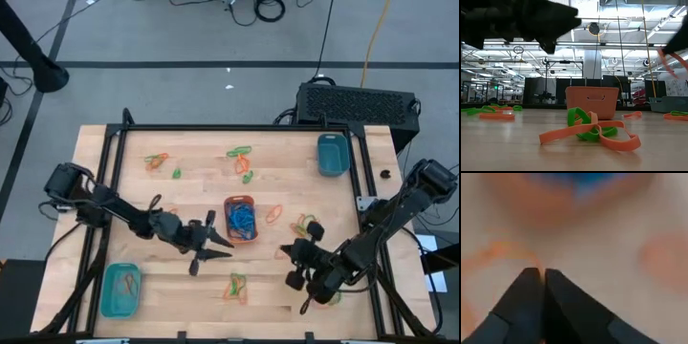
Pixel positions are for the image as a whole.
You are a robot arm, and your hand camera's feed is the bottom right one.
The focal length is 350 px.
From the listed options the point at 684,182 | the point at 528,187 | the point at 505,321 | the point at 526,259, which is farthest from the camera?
the point at 684,182

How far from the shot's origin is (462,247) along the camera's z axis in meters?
0.231

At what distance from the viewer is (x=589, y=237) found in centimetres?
25.6

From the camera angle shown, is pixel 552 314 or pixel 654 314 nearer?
pixel 552 314

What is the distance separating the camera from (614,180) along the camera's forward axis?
0.240m

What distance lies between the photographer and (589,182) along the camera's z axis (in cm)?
25.2

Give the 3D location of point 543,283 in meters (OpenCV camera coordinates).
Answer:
(-0.009, 0.006, 0.094)

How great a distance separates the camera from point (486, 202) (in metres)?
0.250

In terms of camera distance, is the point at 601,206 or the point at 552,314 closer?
the point at 552,314

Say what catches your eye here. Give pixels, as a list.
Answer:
- orange rubber band (504, 251)

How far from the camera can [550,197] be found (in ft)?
0.674

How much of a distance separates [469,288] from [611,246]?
103 millimetres

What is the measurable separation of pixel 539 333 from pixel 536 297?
17 millimetres

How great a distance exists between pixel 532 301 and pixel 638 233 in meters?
0.195

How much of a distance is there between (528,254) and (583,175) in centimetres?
6.9

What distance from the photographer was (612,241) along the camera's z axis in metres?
0.258

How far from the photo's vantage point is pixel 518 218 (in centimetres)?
25.0

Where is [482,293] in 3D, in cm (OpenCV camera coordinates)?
(-5.9, 2.2, 22.0)
